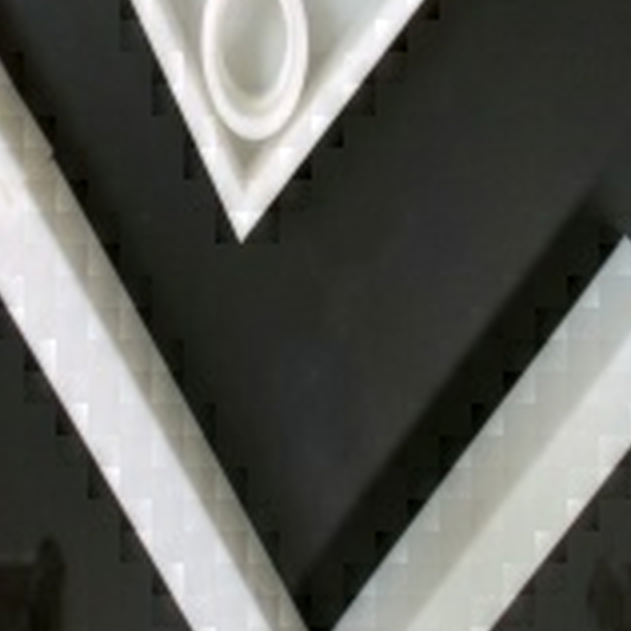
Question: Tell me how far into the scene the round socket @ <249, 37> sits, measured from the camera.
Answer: It's about 8.3 in away.

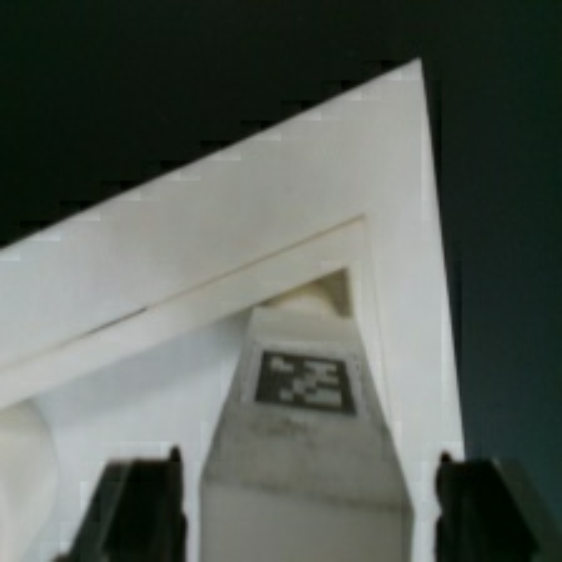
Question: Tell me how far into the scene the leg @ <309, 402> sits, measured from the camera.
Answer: It's about 3.1 in away.

